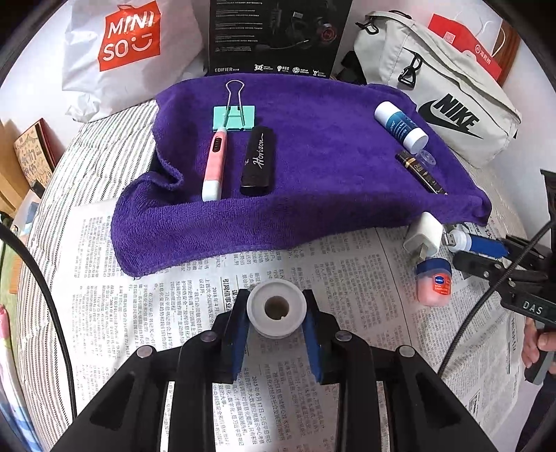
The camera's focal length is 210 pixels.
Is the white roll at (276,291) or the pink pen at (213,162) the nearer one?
the white roll

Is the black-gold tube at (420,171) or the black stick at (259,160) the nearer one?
the black stick

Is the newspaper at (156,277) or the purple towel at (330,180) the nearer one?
the newspaper

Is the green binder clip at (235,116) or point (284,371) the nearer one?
point (284,371)

